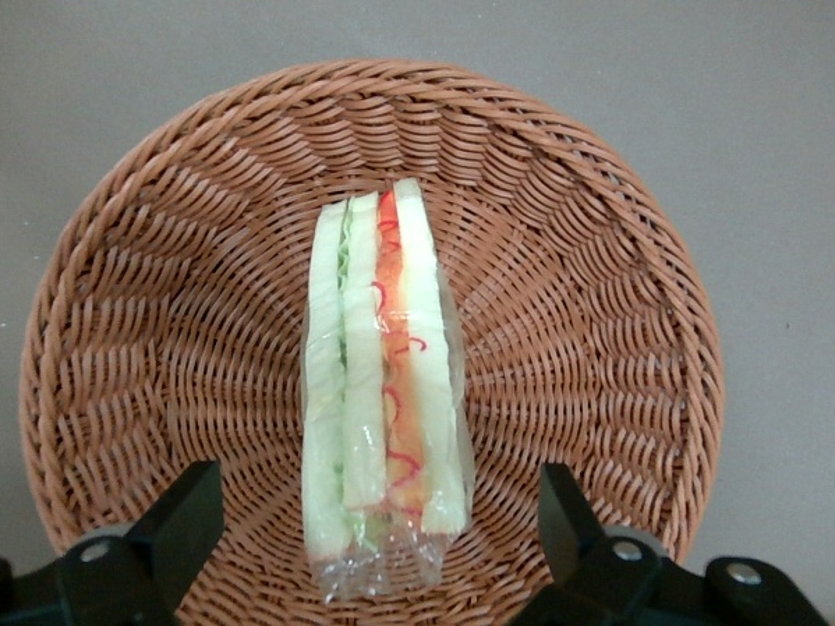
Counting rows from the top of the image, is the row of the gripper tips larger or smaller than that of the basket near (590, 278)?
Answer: larger
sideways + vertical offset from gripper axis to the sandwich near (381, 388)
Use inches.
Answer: 0.1 inches to the left, 0.9 inches up
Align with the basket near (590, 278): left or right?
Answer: right
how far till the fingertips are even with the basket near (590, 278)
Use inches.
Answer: 4.0 inches
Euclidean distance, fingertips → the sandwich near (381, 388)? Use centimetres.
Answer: 2.5 centimetres
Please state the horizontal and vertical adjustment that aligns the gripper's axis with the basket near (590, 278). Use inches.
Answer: 3.6 inches to the right, 1.8 inches up
